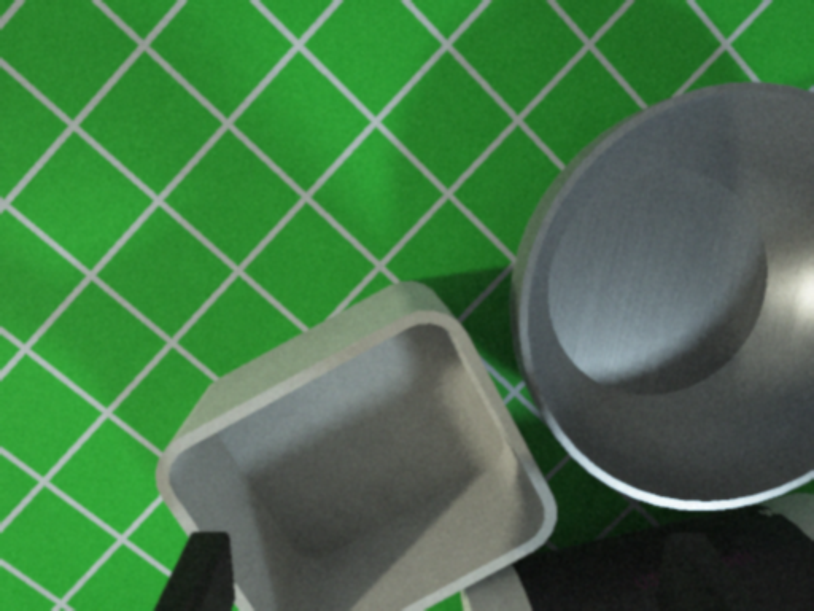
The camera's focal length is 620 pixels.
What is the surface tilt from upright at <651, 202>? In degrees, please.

Approx. 90 degrees

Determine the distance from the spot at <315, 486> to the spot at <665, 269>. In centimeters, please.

Approx. 12.4 cm

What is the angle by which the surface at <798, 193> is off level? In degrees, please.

Approx. 53 degrees

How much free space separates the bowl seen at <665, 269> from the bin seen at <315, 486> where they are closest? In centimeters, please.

Approx. 0.7 cm

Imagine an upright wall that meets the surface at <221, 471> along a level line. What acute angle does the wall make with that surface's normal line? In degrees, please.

Approx. 90 degrees

